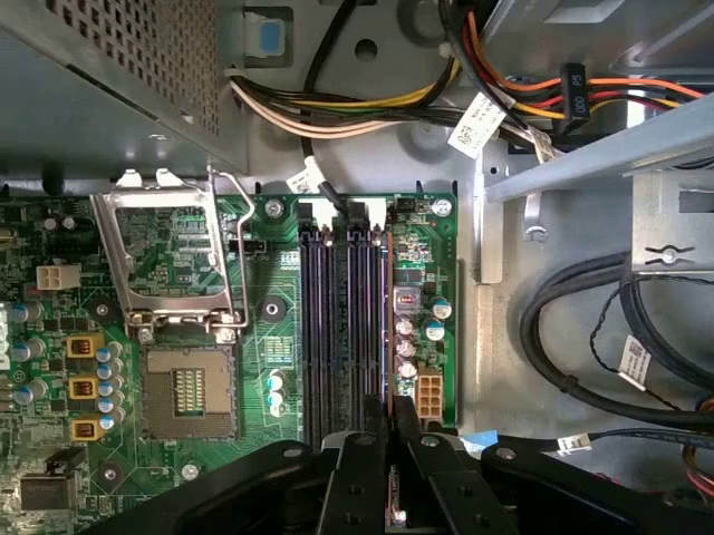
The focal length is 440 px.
> Between pixel [266, 348] and the motherboard at [67, 234], what's the distance, in m?
0.099 metres
> Which is closest to the camera between pixel [3, 145] and the motherboard at [67, 234]?
Pixel [3, 145]
> What's the distance from my viewpoint to pixel [445, 156], in m?
0.199 metres
> What's the distance between pixel [7, 196] and pixel [440, 38], in m?
0.203 metres
> How far off is pixel [440, 38] from whoever took this picture, in m?
0.196 metres
> Is pixel [617, 438] less than 0.09 metres from the camera? Write 1 for yes and 0 for no.
0
> Guess how far pixel [7, 196] is from the lens. [m]
0.190 metres
